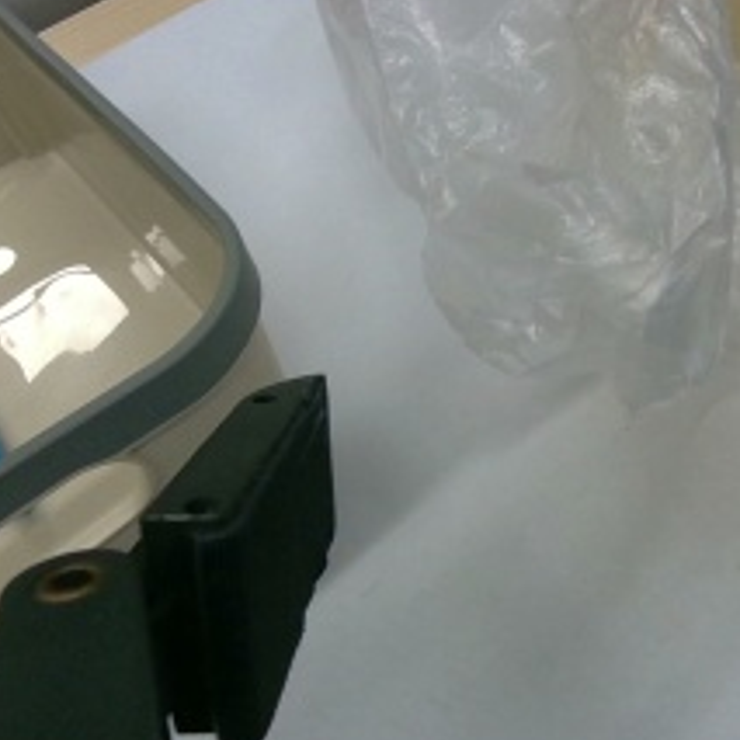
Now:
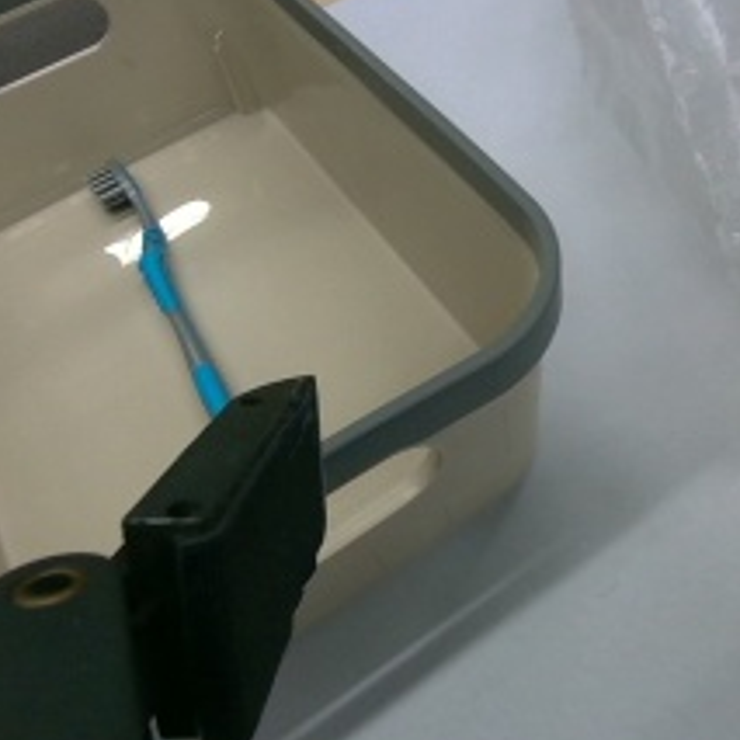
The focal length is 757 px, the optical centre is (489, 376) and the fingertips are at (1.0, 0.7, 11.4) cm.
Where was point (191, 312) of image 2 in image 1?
out of view
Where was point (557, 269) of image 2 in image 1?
[245, 262]
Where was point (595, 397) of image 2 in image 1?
[365, 401]
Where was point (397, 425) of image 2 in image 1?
[81, 440]
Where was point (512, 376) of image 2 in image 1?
[207, 379]
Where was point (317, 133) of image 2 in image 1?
[90, 171]
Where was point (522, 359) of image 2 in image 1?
[217, 359]
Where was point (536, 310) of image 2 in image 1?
[221, 304]
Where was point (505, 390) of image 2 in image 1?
[201, 395]
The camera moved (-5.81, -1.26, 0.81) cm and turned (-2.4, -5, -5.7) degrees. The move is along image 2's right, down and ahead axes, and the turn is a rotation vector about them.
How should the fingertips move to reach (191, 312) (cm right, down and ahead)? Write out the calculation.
In image 1: out of view, so can't triangulate
Estimated depth ≈ 30.0 cm
Right of the camera = (x - centre x) × depth / focal length = (191 - 489) × 30.0 / 757 = -11.8 cm
Down from the camera = (y - centre y) × depth / focal length = (312 - 376) × 30.0 / 757 = -2.5 cm
Offset = (right, down, depth) - fingertips = (-11.8, -2.5, 30.0) - (1.0, 0.7, 11.4) = (-12.8, -3.2, 18.6) cm
Between the fingers? no
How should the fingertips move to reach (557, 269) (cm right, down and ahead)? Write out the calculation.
In image 1: (245, 262)
Lens distortion: small
With the camera's turn undone = (245, 262) rotated by (2.4, 5, 5.7) degrees = (328, 212)
Disparity in x = 328 - 557 = -229 px
Pixels from centre = 328 - 489 = -161 px
Depth = (focal length × move right - pixels from centre × move ahead) / disparity = (757 × (-5.81) - (-161) × 0.81) / (-229) = (-4398.17 - (-130.41)) / (-229) = -4267.76 / (-229) = 18.6 cm
Right of the camera = (x - centre x) × depth / focal length = (557 - 489) × 18.6 / 757 = 1.7 cm
Down from the camera = (y - centre y) × depth / focal length = (269 - 376) × 18.6 / 757 = -2.6 cm
Offset = (right, down, depth) - fingertips = (1.7, -2.6, 18.6) - (1.0, 0.7, 11.4) = (0.7, -3.3, 7.2) cm
Between the fingers? no
